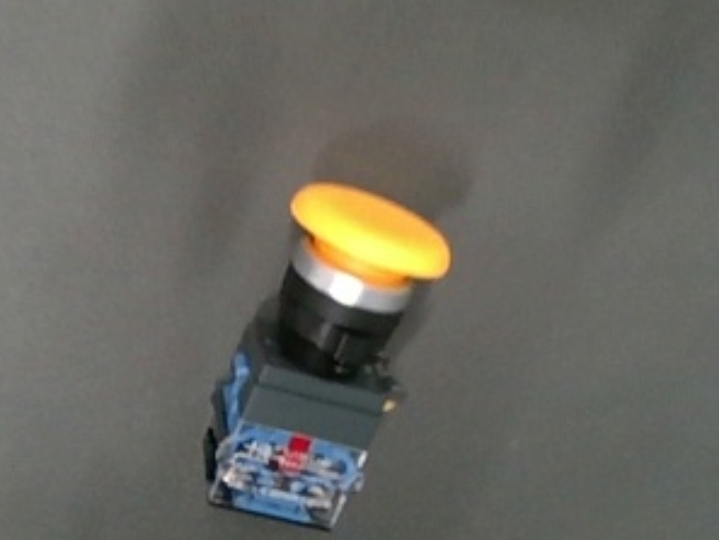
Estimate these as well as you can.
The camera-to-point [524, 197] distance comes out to 246 mm.
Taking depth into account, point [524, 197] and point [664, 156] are 39 mm apart.
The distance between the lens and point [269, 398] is 208 mm.
